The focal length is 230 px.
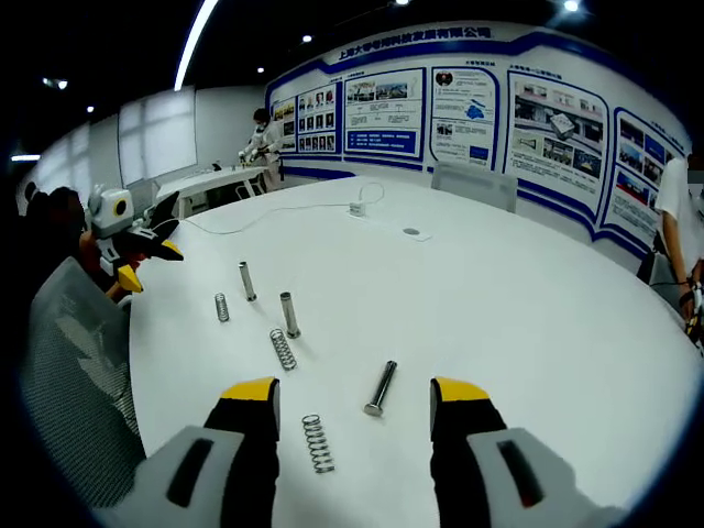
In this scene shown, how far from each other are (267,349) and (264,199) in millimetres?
731

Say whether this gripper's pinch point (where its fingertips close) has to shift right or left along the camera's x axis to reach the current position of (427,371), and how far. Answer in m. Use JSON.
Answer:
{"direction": "right", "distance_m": 0.069}

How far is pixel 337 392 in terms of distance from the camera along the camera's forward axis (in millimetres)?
196

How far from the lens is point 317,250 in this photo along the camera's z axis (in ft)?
1.46

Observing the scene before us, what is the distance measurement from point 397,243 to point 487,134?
1.91m

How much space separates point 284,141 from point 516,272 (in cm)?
443.2

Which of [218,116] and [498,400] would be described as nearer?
[498,400]

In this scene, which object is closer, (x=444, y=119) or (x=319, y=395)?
(x=319, y=395)

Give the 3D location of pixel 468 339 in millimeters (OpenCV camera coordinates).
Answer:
(135, 82, 250)

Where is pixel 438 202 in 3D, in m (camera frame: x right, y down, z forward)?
(0.305, -0.257, 0.802)

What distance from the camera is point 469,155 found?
1.78m

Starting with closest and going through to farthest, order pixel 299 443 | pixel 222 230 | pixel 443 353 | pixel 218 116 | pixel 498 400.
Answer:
pixel 299 443
pixel 498 400
pixel 443 353
pixel 222 230
pixel 218 116

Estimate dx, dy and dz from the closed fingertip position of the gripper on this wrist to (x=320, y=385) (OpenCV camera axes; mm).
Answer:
(-38, 47, 76)

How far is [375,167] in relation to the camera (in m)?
2.63

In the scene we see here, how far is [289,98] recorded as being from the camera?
309.7 centimetres

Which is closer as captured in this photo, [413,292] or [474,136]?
[413,292]

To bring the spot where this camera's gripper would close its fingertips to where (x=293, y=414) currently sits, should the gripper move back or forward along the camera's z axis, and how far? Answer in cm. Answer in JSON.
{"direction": "forward", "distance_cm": 4.8}

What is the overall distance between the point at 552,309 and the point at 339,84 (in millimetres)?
3324

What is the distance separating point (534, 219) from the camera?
5.188 ft

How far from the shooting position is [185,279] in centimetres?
34.4

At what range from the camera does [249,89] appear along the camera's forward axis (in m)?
3.19

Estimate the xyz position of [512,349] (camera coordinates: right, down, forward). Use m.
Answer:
(0.193, 0.096, 0.229)

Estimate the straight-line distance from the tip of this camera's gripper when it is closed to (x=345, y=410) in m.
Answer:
0.08

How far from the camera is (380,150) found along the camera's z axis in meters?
2.46

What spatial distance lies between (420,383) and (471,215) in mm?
665

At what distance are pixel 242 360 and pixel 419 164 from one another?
2466mm

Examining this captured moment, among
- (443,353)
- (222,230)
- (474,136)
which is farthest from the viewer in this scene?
(474,136)
